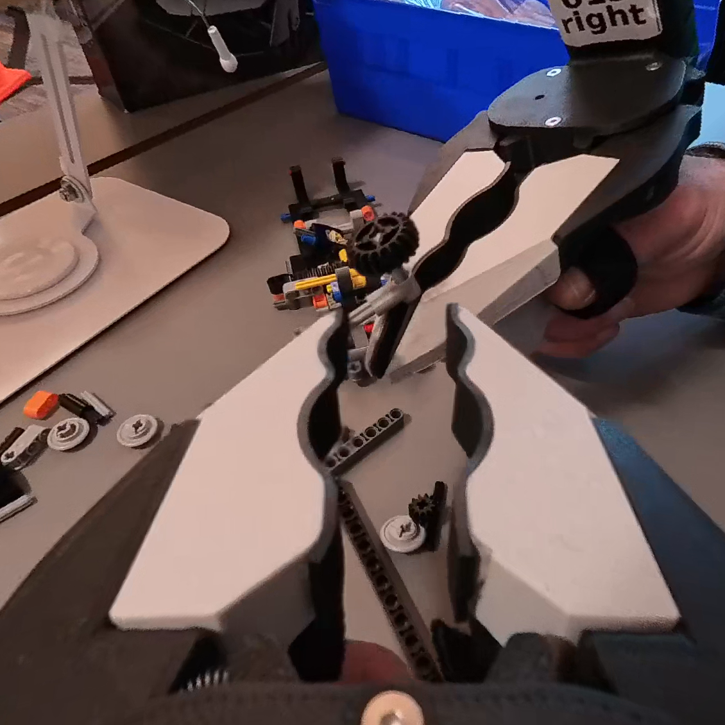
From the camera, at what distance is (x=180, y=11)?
0.512 metres

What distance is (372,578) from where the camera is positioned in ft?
0.652

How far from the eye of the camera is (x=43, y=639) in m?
0.062

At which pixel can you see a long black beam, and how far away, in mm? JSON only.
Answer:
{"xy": [380, 572], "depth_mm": 201}

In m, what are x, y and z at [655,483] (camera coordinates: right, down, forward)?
(0.046, 0.019, 0.077)

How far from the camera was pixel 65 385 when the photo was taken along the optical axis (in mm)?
292

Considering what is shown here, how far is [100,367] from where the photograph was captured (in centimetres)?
29.9

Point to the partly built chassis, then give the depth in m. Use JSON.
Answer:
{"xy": [324, 249], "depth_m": 0.342}

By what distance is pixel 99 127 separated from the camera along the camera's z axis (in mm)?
521

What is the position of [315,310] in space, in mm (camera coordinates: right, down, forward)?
(-26, -30, 310)

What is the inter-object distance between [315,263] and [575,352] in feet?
0.577

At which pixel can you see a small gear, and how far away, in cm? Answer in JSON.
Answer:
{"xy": [424, 512], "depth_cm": 21.0}

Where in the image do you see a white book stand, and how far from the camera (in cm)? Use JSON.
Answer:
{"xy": [0, 272], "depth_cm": 34.6}

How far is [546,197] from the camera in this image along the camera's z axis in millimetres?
165

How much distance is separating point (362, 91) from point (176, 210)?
0.208 metres

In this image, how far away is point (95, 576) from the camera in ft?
0.227

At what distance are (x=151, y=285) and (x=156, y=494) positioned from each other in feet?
0.942
